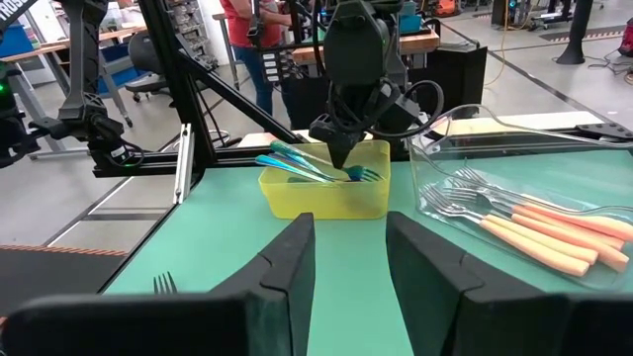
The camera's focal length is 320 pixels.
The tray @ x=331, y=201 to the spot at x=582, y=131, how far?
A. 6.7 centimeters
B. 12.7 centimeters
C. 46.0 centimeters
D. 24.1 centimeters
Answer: C. 46.0 centimeters
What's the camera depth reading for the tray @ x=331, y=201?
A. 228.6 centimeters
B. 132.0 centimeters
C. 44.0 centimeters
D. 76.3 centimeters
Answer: C. 44.0 centimeters
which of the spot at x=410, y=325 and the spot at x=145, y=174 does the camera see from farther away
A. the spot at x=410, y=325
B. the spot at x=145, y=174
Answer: B. the spot at x=145, y=174
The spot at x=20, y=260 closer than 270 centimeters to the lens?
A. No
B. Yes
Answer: B. Yes
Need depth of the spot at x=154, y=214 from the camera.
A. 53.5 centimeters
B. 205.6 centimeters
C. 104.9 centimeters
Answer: B. 205.6 centimeters
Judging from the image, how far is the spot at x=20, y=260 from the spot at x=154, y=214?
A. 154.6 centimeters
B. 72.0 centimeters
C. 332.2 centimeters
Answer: B. 72.0 centimeters
